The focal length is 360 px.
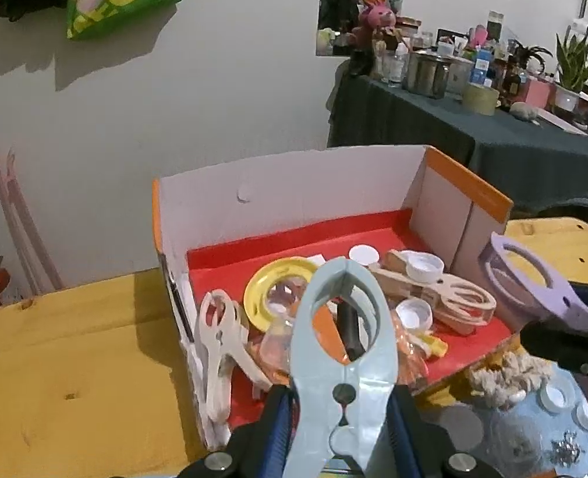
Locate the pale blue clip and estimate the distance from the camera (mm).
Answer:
(339,320), 262 mm

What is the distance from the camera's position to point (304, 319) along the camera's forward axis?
119 mm

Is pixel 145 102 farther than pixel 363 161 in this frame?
Yes

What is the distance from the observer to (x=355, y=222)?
391 mm

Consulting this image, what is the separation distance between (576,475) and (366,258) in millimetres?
294

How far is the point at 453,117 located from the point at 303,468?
824 millimetres

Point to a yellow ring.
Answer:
[280, 285]

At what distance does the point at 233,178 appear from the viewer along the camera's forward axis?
318mm

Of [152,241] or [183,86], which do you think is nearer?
[183,86]

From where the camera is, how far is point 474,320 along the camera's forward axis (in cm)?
26.0

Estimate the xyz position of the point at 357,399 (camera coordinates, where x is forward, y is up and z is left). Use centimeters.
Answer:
(10.1, -4.9, -1.9)

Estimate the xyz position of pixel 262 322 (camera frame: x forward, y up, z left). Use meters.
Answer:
(0.270, -0.063, 0.025)

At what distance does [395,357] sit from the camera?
0.363ft

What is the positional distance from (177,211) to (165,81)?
0.89 m

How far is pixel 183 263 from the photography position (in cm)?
34.0

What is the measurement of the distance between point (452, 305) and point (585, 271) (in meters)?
0.30

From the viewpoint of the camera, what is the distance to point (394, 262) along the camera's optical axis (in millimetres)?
318

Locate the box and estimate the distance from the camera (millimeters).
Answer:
(280,192), 343 millimeters

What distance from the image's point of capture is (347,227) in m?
0.39

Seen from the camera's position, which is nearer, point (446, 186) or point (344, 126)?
point (446, 186)
